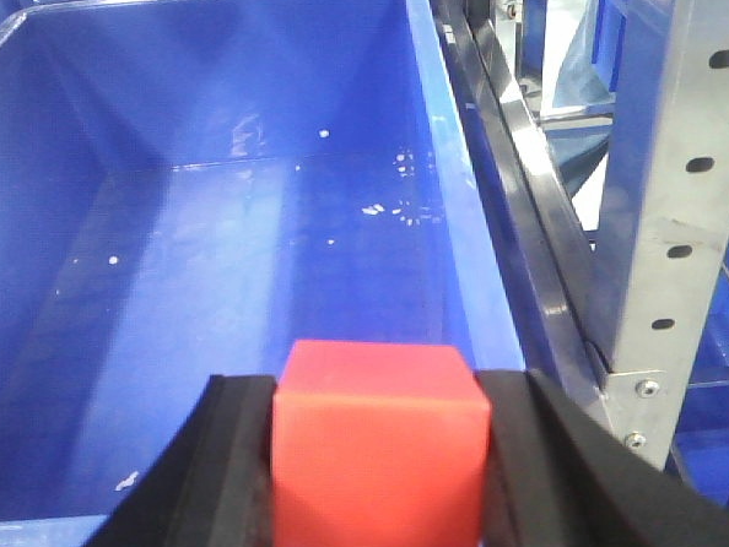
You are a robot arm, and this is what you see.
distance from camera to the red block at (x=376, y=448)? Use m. 0.096 meters
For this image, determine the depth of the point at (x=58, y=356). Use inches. 18.0 inches
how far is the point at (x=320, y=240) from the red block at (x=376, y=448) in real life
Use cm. 42.9 centimeters
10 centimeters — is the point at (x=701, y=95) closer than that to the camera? no
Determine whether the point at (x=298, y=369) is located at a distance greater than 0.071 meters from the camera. yes
